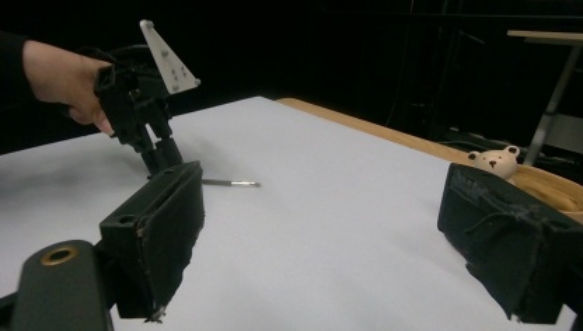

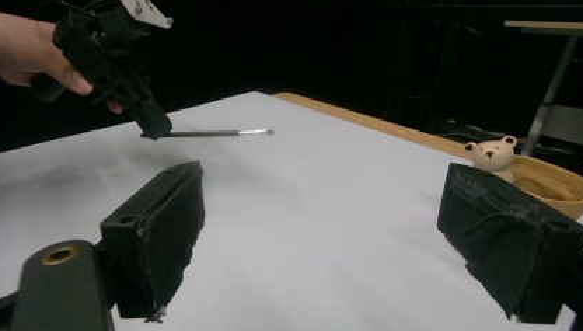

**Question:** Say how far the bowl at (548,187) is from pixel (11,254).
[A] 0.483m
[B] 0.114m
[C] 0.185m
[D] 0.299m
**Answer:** [A] 0.483m

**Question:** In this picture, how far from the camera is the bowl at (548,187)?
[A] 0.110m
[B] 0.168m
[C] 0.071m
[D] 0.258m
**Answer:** [D] 0.258m

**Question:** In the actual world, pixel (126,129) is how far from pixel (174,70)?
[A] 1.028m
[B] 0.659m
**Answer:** [B] 0.659m

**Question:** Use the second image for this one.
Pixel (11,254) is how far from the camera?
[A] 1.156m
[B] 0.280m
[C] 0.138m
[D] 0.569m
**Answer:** [B] 0.280m

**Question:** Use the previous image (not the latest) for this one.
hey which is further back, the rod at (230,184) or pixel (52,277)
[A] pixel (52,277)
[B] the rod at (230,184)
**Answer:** [B] the rod at (230,184)

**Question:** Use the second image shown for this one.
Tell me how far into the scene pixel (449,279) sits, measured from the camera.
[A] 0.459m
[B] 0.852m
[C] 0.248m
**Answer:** [C] 0.248m

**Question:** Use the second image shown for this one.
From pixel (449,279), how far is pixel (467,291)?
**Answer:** 0.014m.

